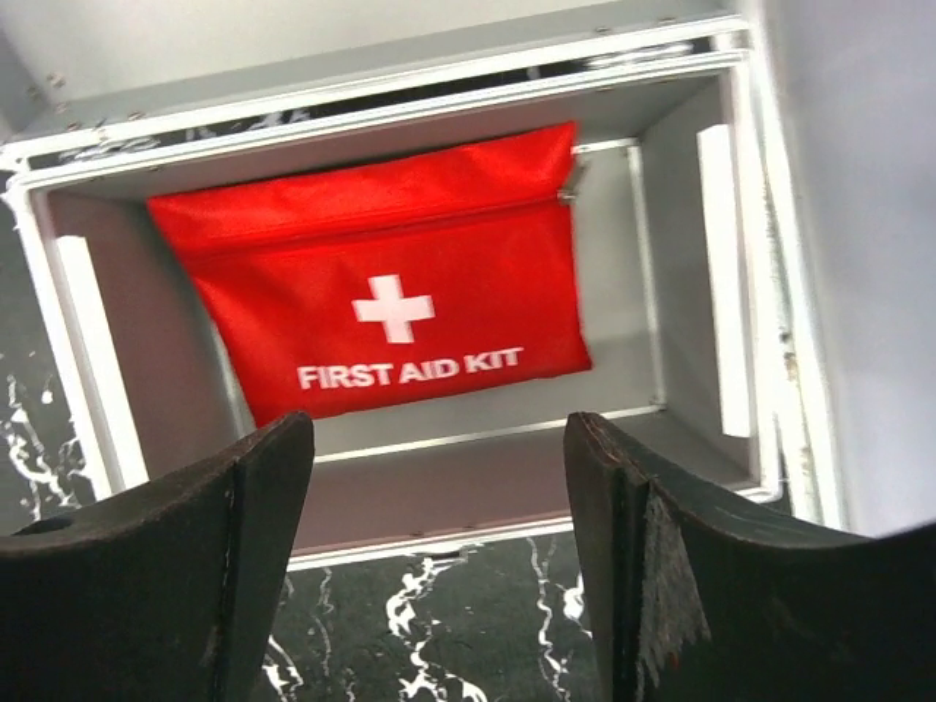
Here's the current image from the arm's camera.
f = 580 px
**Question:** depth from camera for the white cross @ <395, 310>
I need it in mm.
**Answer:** 269 mm.

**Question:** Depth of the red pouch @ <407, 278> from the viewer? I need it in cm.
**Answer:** It's 26 cm away.

